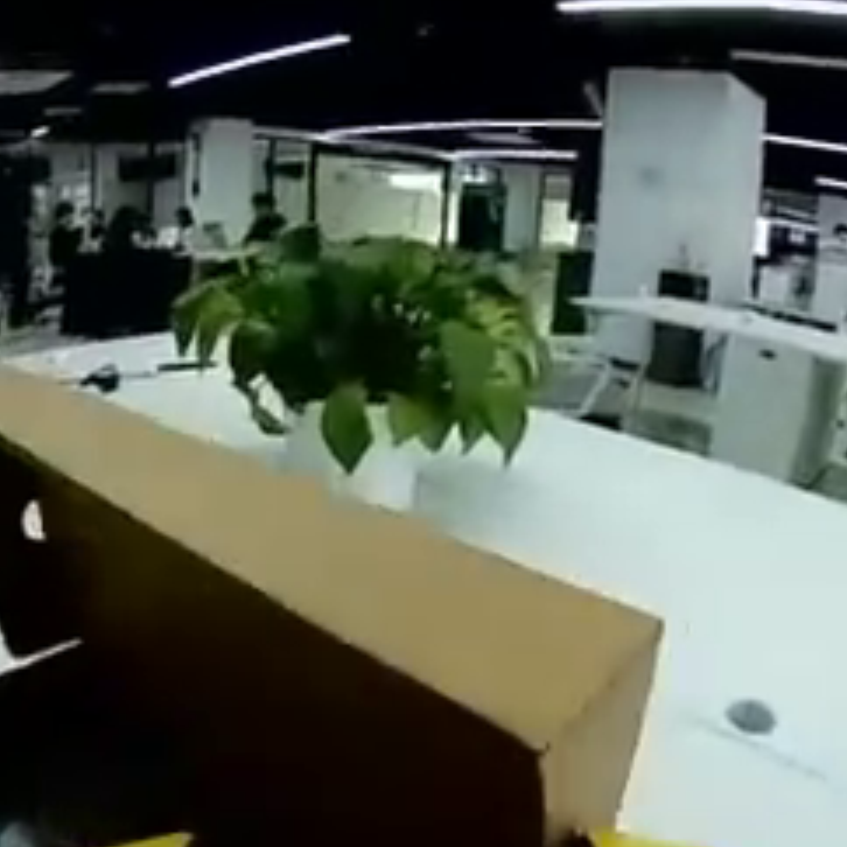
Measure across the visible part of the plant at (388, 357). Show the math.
True span ≈ 36.5 cm
Edge pixels: (178, 331), (542, 376)
Span in the image = √((542 - 178)² + (376 - 331)²) = 367 px
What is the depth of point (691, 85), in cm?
458.8
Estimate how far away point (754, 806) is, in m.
0.387
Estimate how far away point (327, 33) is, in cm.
464.4
